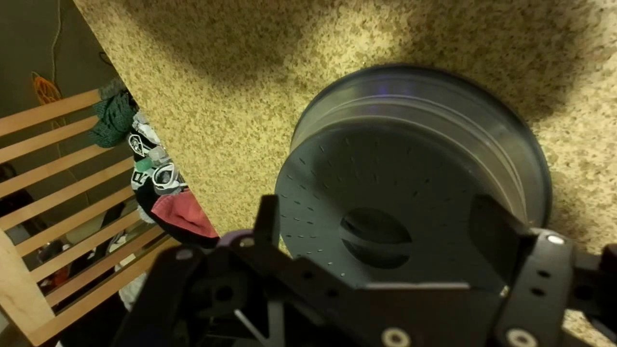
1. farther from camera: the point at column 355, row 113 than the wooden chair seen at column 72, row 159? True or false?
False
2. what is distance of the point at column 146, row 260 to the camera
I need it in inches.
~36.9 inches
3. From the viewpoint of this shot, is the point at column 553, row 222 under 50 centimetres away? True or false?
True
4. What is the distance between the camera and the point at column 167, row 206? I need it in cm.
~78.2 centimetres
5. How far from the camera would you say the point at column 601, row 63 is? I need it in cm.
~24.9 centimetres
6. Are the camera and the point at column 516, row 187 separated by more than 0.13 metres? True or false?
True
